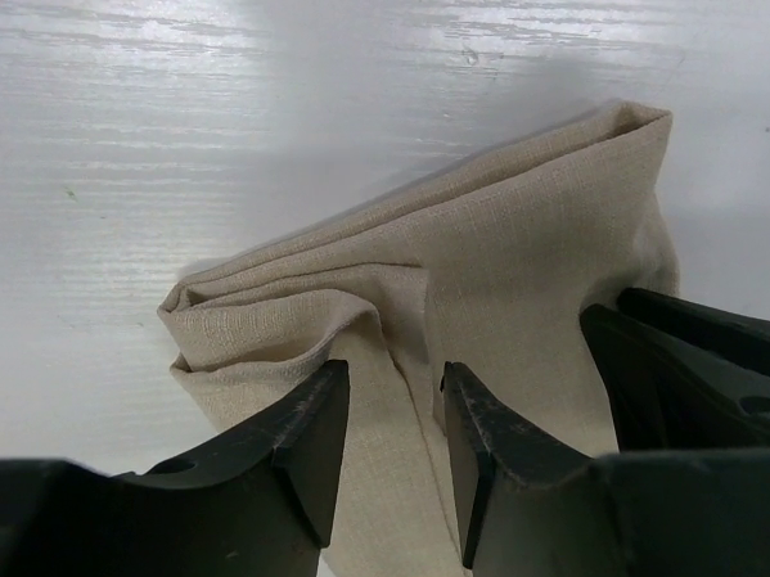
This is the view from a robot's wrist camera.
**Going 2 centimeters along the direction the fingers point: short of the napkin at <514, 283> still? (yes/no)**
yes

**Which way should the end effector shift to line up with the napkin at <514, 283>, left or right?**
right

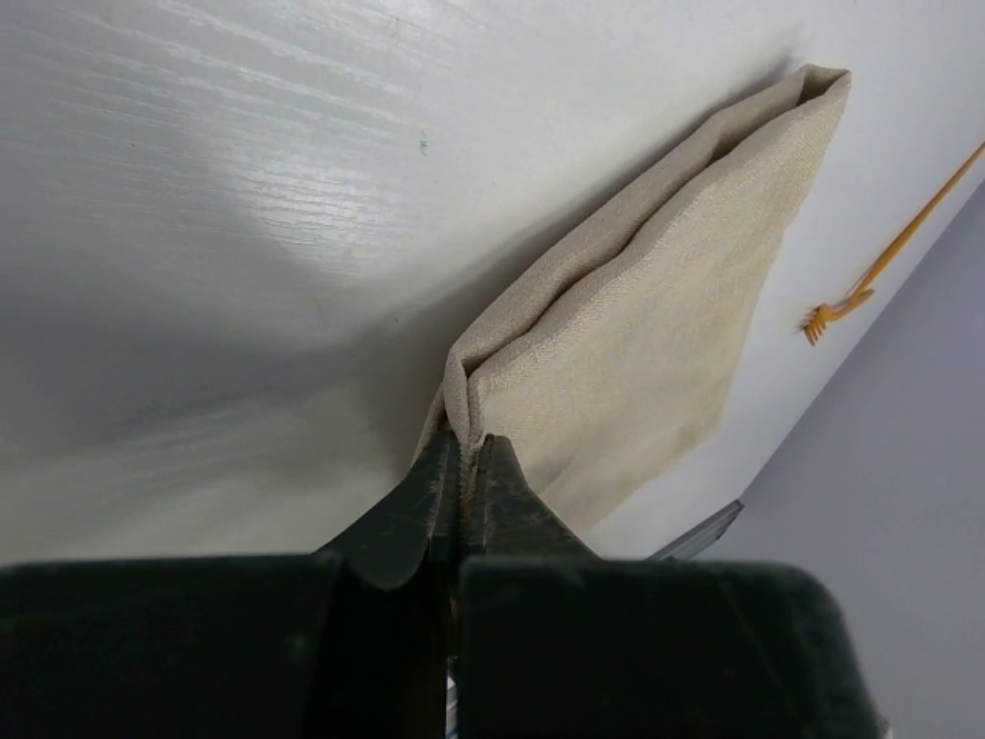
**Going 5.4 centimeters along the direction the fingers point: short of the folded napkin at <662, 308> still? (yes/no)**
yes

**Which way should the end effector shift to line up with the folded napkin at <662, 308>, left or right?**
right

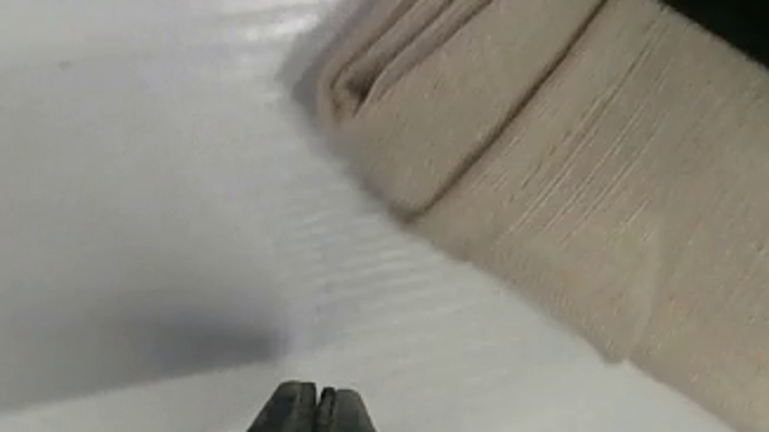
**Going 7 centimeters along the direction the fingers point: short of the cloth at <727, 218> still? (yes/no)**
no

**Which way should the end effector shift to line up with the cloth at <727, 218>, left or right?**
right

